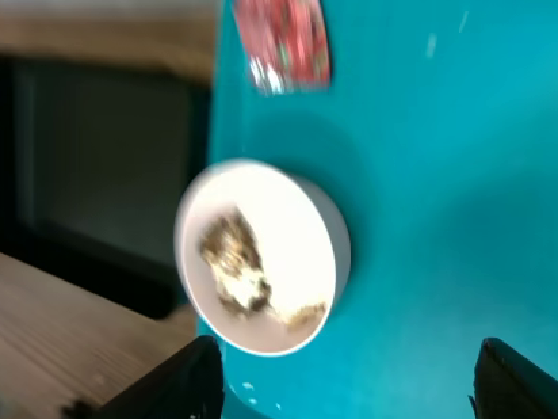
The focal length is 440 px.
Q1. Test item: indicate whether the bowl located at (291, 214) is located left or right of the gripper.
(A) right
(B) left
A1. (B) left

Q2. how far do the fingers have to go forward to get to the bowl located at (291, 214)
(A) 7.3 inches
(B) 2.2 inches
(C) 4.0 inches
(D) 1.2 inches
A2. (A) 7.3 inches

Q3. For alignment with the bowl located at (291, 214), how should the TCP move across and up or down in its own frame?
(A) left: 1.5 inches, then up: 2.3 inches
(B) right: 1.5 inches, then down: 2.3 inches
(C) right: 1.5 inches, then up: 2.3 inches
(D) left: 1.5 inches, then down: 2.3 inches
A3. (D) left: 1.5 inches, then down: 2.3 inches

